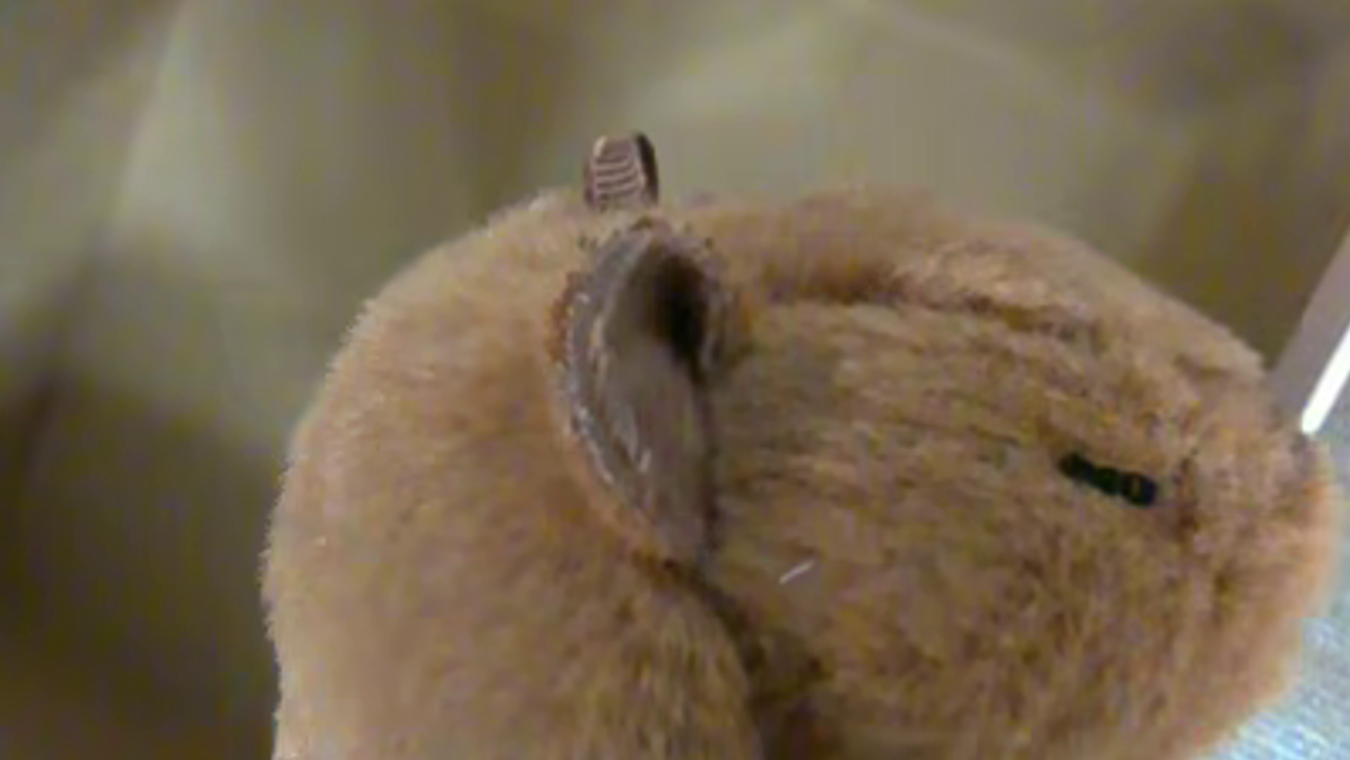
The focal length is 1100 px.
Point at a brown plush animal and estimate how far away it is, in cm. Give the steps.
Pixel: (798, 554)
Endpoints: (268, 556), (1228, 732)
Span in the image = √((1228 − 268)² + (732 − 556)²) = 976 px
Real span ≈ 6.9 cm
Depth = focal length × real span / span in the image = 1100 × 6.9 / 976 = 7.8 cm
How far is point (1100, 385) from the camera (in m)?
0.072
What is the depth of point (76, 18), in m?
0.192
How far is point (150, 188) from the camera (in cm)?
22.5
